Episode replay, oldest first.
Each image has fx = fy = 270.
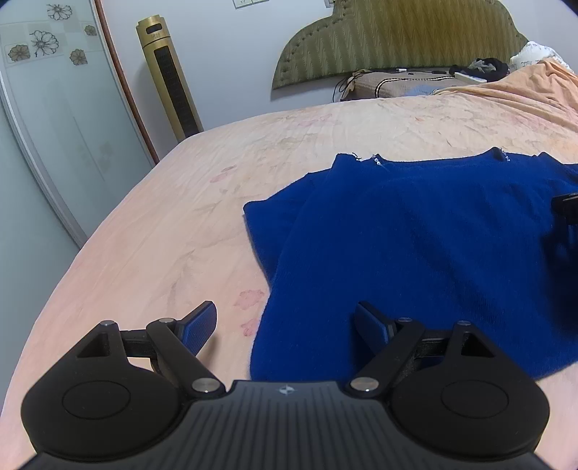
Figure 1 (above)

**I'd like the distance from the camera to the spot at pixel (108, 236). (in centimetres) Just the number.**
34.5

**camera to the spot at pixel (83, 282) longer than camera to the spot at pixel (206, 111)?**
no

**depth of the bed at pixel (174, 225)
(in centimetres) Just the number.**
31.9

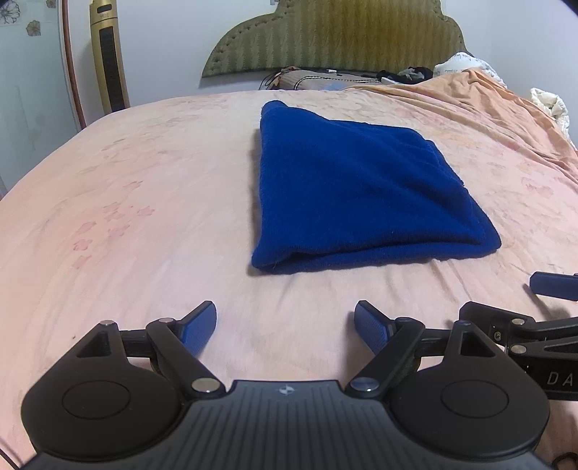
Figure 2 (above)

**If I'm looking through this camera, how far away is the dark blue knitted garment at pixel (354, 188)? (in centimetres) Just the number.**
20.9

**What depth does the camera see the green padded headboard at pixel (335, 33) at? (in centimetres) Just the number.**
113.6

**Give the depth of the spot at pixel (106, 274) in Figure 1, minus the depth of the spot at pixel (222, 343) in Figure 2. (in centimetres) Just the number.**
12.9

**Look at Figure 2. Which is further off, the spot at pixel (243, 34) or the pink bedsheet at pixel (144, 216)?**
spot at pixel (243, 34)

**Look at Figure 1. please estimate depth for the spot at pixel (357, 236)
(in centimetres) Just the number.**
20.1

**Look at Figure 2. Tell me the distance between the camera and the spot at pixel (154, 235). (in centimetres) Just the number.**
21.2

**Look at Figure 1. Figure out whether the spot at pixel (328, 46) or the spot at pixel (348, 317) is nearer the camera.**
spot at pixel (348, 317)

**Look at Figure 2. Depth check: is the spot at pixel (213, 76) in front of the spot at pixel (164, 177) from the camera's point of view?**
no

